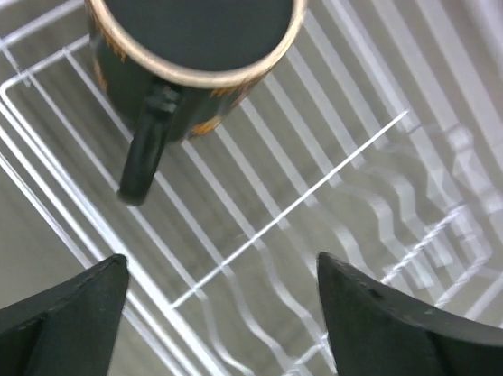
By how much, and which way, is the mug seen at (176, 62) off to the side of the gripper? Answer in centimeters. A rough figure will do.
left by 2 cm
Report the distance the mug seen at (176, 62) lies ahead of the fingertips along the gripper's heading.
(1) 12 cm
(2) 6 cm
2
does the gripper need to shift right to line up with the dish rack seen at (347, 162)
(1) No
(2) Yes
2
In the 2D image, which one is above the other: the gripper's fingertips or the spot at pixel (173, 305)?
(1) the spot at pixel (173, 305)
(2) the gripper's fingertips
2
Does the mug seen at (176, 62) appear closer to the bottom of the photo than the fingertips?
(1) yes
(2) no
2
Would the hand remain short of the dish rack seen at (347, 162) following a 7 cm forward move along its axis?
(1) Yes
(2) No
1
